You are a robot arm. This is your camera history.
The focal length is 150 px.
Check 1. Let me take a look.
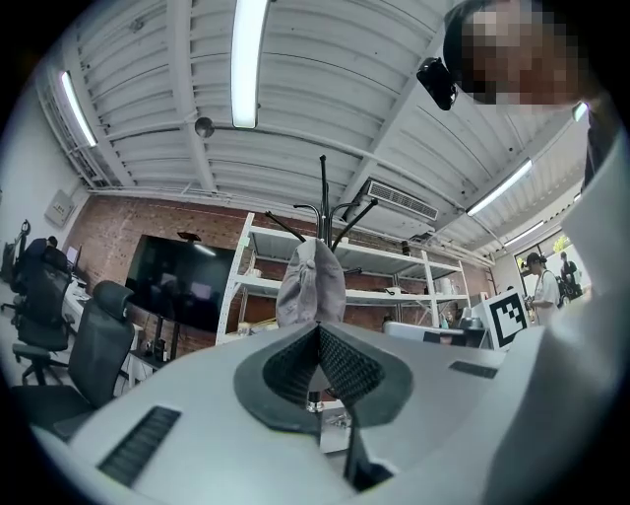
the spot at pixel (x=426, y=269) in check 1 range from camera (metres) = 1.5
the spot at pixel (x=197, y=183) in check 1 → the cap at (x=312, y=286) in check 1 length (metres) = 2.6
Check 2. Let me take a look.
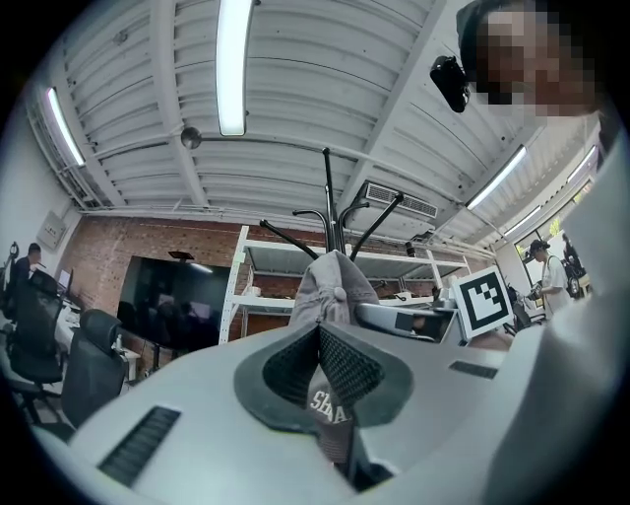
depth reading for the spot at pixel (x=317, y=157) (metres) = 1.5
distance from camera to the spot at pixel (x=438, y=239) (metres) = 2.3
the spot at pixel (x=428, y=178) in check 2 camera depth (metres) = 1.6
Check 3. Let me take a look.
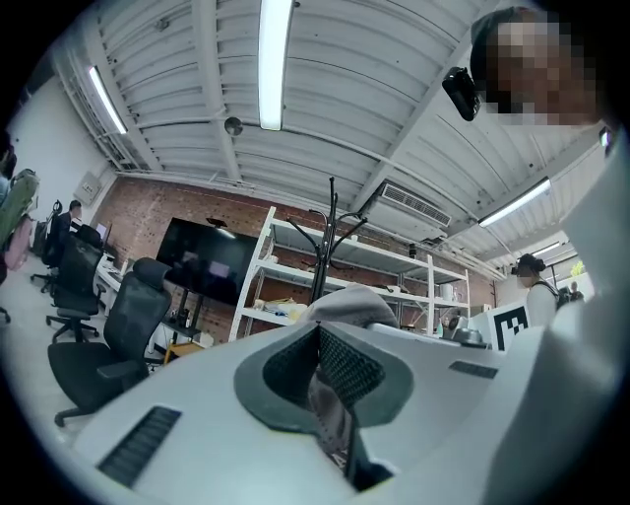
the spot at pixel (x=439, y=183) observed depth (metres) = 1.6
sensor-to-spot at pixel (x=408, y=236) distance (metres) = 2.3
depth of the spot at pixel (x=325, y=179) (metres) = 2.0
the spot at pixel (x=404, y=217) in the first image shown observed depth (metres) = 1.9
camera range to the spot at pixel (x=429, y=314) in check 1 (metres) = 1.9
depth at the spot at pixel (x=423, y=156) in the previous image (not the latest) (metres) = 1.4
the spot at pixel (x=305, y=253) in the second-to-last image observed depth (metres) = 1.2
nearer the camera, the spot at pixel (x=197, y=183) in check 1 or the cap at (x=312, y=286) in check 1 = cap at (x=312, y=286) in check 1
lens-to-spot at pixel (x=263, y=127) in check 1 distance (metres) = 1.1
